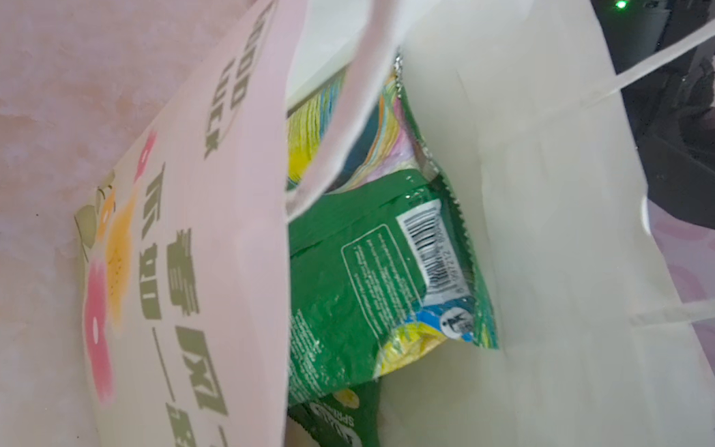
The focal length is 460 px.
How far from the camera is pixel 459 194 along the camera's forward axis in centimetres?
22.7

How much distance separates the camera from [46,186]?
0.954ft

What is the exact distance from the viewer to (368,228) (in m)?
0.198

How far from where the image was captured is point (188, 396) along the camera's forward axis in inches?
4.48

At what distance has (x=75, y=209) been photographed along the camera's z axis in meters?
0.297

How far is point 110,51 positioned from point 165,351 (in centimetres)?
31.4

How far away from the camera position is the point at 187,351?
0.371 ft

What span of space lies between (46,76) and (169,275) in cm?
28.7

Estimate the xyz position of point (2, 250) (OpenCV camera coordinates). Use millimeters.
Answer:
(-237, 16, 264)

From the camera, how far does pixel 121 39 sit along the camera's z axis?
14.02 inches

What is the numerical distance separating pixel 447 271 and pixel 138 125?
0.273m

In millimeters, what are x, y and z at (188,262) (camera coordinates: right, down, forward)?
(-46, 10, 115)

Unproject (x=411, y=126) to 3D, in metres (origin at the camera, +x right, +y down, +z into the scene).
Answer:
(0.019, -0.037, 0.203)

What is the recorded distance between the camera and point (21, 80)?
0.302m

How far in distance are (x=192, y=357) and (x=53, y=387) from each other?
22.4 cm

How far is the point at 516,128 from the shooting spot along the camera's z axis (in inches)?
8.29
